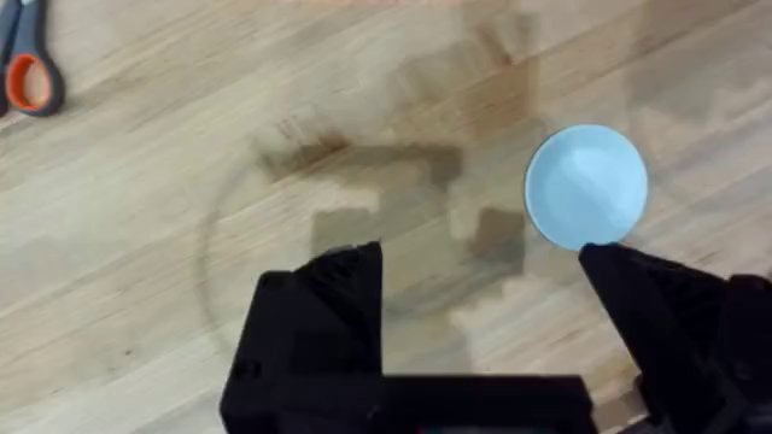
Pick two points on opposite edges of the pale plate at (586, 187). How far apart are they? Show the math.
Real size: about 11.6 cm
Opposite edges: (523, 199), (646, 172)
Size in pixels = sqrt((646 - 523)^2 + (199 - 172)^2) = 126 px
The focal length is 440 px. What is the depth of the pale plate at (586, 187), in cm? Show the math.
Distance from the camera = focal length * real size / size in pixels = 440 * 11.6 / 126 = 40.5 cm
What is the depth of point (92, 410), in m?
0.382
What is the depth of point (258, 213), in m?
0.383
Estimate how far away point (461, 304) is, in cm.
40.3
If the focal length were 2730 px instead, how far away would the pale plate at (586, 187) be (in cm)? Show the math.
Distance from the camera = focal length * real size / size in pixels = 2730 * 11.6 / 126 = 251.3 cm
